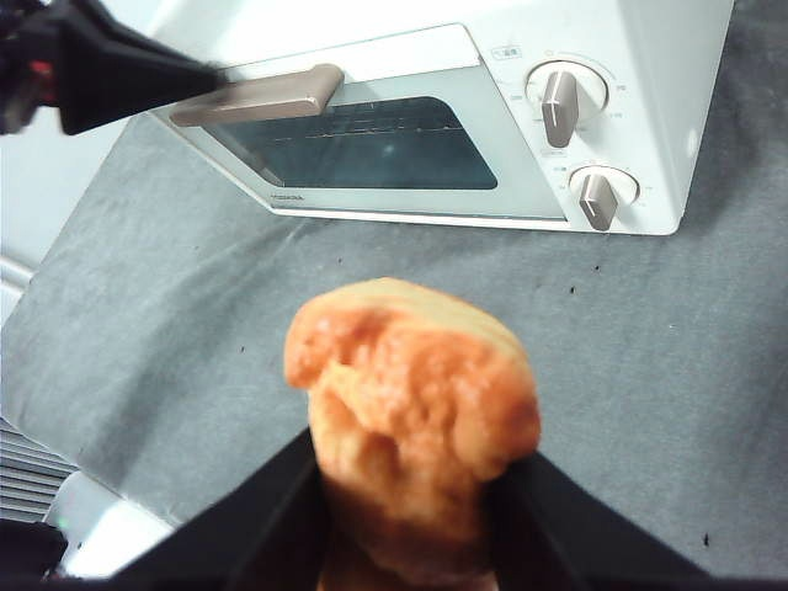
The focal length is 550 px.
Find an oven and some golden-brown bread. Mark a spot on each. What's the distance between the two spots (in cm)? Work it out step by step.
Oven: at (653, 74), depth ≈ 24.3 cm
Golden-brown bread: at (413, 408), depth ≈ 8.4 cm
Gap across the image ≈ 15.5 cm
Depth gap = 24.3 - 8.4 = 15.9 cm
Total distance = sqrt(gap across the image^2 + depth gap^2) = sqrt(15.5^2 + 15.9^2) = 22.2 cm
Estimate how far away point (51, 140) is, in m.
1.346
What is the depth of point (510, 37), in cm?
23.6
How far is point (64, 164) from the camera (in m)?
1.380
